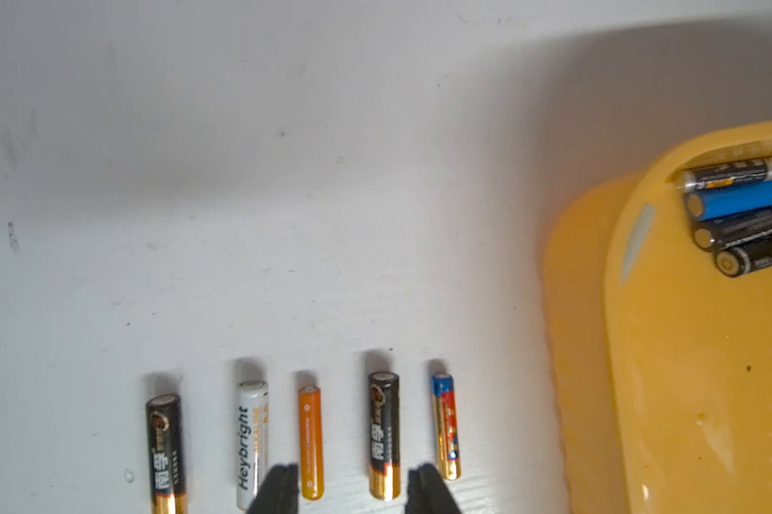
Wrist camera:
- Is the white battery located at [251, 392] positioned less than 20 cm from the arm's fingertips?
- yes
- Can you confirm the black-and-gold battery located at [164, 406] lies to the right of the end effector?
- no
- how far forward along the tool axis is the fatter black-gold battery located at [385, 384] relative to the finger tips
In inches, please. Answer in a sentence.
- The along-axis distance from the fingertips to the fatter black-gold battery located at [385, 384] works out to 3.2 in.
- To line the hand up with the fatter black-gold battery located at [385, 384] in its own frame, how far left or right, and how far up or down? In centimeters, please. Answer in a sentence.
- In the gripper frame, pointing the fingers straight at the fatter black-gold battery located at [385, 384] calls for a shift of 1.2 cm to the right and 5.2 cm down.
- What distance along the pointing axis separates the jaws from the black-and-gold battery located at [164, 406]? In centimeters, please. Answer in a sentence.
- To be level with the black-and-gold battery located at [164, 406], the gripper must still advance 7.0 cm.
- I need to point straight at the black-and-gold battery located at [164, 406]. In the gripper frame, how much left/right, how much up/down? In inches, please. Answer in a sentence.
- To line the gripper up with the black-and-gold battery located at [164, 406] in its own frame, it should move 3.2 in to the left and 2.1 in down.
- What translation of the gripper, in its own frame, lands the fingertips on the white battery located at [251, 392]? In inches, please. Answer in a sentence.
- Measured from the fingertips in the gripper frame, the white battery located at [251, 392] lies 1.8 in to the left, 2.0 in down and 3.0 in forward.
